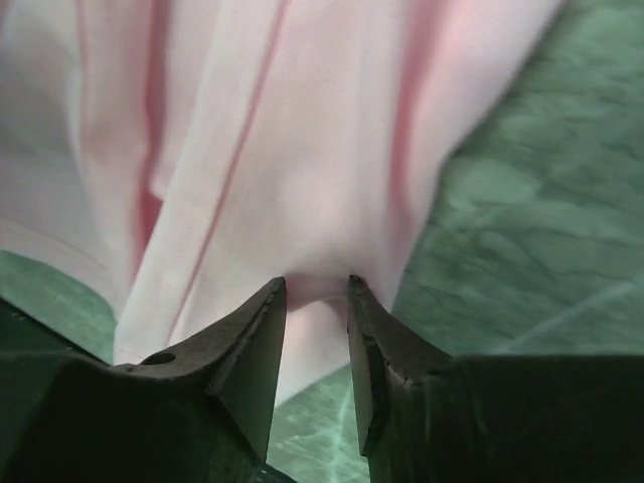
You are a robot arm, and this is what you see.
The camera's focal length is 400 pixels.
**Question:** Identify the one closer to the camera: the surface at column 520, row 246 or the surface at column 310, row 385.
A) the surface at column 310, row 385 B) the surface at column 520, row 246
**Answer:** B

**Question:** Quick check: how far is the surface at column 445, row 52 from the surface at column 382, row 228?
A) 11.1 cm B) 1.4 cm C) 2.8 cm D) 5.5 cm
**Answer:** D

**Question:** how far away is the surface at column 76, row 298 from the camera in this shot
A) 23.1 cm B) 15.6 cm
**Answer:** A

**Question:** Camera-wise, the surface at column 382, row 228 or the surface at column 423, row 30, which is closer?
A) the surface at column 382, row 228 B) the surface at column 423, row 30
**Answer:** B

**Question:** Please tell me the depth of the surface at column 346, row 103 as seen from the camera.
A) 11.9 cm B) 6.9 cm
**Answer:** A

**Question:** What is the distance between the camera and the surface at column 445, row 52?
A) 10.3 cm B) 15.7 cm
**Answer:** A

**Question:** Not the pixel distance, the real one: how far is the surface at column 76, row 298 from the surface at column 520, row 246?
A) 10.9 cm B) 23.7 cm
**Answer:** B

